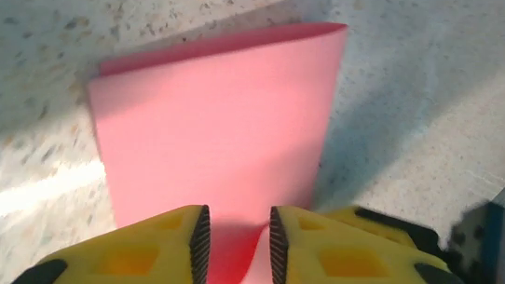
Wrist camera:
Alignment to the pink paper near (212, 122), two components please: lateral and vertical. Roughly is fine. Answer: 1 centimeter left, 0 centimeters up
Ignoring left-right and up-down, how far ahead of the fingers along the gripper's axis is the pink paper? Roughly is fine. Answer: 5 centimeters
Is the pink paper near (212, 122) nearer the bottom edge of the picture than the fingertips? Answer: no
